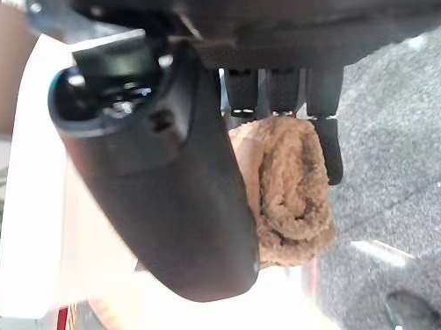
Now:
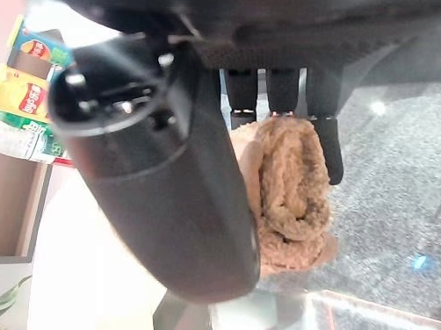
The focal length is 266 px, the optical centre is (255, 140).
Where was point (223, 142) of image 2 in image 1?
on the gripper
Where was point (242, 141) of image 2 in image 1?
moved
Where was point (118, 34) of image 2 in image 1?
moved
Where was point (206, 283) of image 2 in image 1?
on the gripper
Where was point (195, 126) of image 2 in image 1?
on the gripper
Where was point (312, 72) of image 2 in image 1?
on the gripper
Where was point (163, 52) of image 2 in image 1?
on the gripper
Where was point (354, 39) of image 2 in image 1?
on the gripper
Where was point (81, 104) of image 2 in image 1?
on the gripper
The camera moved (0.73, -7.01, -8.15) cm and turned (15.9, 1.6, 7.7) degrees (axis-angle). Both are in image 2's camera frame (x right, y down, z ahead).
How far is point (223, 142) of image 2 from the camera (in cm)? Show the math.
Same point in image 1: it moves with the camera, so can't triangulate
Estimated depth ~ 7.8 cm
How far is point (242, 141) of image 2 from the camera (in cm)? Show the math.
Same point in image 1: it moved, so can't triangulate
Estimated depth ~ 11.0 cm
